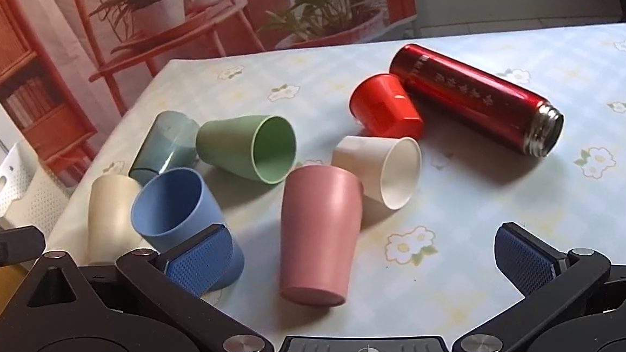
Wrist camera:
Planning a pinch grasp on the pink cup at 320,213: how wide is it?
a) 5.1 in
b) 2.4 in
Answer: b
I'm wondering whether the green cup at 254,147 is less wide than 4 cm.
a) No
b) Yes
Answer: a
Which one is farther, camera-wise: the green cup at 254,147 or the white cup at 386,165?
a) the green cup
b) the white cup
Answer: a
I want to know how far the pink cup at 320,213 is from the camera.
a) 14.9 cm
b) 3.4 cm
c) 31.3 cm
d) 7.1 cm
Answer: c
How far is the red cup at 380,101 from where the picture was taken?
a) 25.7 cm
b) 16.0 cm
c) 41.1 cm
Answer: c
